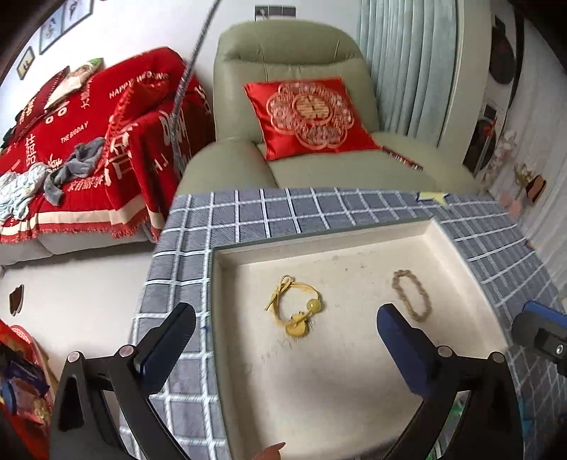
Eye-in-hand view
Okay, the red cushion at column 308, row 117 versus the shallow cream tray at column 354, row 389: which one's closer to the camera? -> the shallow cream tray
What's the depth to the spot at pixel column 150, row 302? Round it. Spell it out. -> eight inches
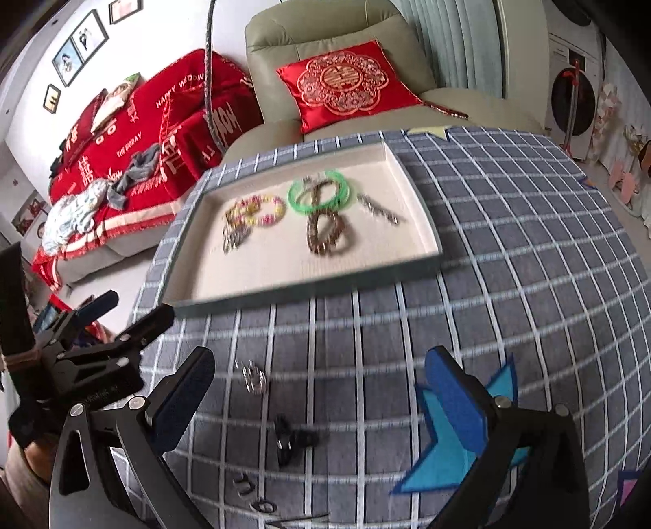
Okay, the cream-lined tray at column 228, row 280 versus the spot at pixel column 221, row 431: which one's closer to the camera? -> the spot at pixel column 221, row 431
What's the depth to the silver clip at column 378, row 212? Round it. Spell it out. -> ten inches
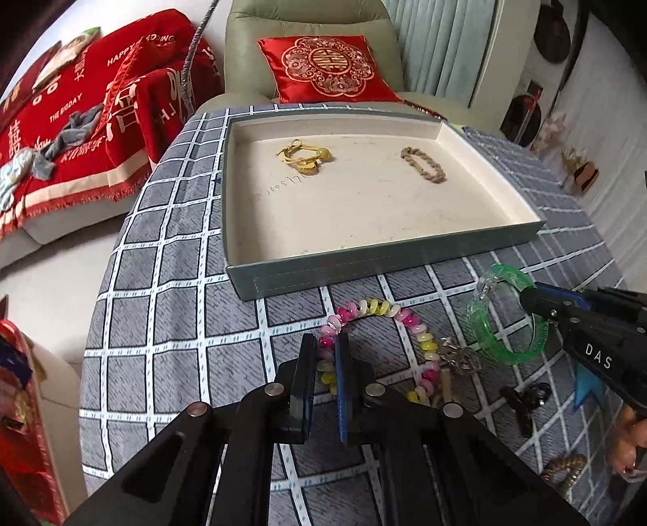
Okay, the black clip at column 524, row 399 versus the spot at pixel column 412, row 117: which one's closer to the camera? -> the black clip at column 524, row 399
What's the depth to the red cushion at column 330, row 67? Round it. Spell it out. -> twenty-three inches
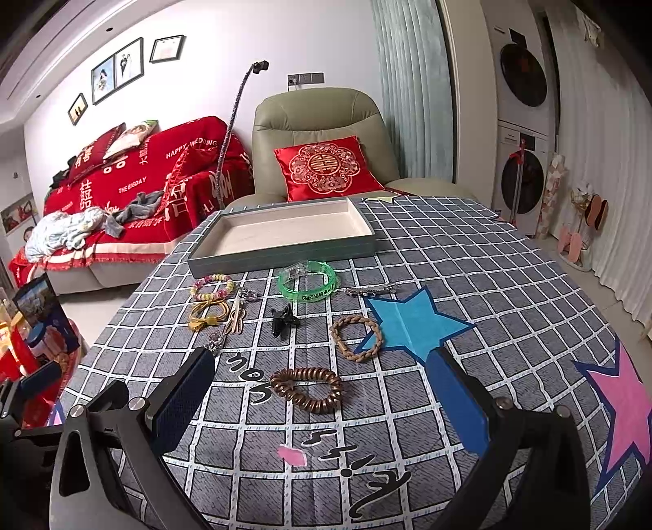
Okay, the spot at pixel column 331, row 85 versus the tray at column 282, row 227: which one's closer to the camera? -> the tray at column 282, row 227
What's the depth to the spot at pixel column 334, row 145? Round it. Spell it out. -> forty-two inches
